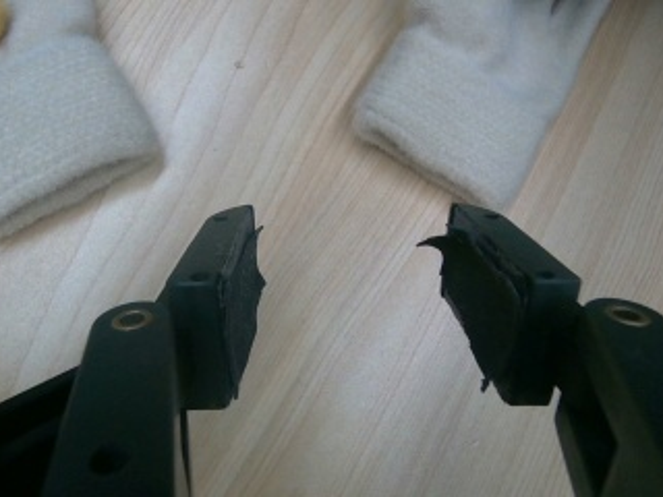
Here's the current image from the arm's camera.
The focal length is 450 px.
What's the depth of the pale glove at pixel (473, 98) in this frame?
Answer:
around 19.2 cm
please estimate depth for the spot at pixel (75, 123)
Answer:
around 15.6 cm
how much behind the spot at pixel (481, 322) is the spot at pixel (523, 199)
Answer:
around 11.0 cm
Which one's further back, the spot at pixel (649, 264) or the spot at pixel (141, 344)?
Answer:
the spot at pixel (649, 264)
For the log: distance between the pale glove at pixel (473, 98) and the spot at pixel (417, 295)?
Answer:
around 8.7 cm
